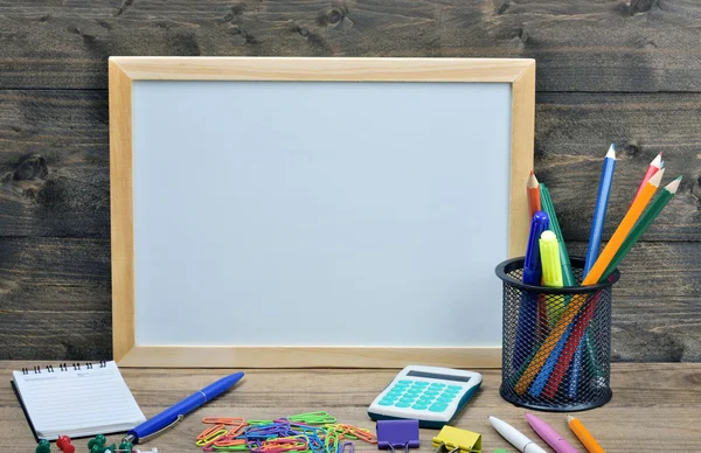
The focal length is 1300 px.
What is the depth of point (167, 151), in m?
0.923
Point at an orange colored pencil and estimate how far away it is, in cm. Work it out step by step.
Location: (589, 279)
Opposite edges: (519, 394), (661, 172)
Size in the image = √((661 − 519)² + (394 − 172)²) = 264 px
Real size ≈ 17.2 cm
Depth = focal length × real size ÷ size in the image = 1300 × 17.2 ÷ 264 = 84.7 cm
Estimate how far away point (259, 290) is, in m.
0.930
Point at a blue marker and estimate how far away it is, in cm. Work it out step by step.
Location: (526, 298)
Opposite edges: (518, 369), (540, 211)
Size in the image = √((540 − 518)² + (369 − 211)²) = 160 px
Real size ≈ 10.5 cm
Depth = focal length × real size ÷ size in the image = 1300 × 10.5 ÷ 160 = 85.3 cm
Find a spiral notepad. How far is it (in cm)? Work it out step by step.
Location: (76, 399)
Opposite edges: (18, 394), (138, 406)
Size in the image = √((138 − 18)² + (406 − 394)²) = 121 px
Real size ≈ 7.9 cm
Depth = focal length × real size ÷ size in the image = 1300 × 7.9 ÷ 121 = 84.9 cm
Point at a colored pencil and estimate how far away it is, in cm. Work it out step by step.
Location: (594, 244)
Opposite edges: (570, 396), (612, 144)
Size in the image = √((612 − 570)² + (396 − 144)²) = 255 px
Real size ≈ 17.4 cm
Depth = focal length × real size ÷ size in the image = 1300 × 17.4 ÷ 255 = 88.7 cm
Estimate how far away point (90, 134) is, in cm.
93.4
